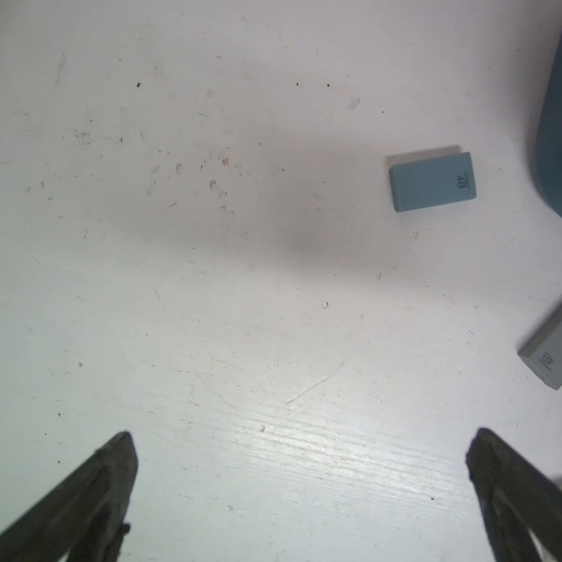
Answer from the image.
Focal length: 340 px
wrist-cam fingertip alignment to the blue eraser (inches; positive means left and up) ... [-2.8, 1.5]
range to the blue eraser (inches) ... 7.4
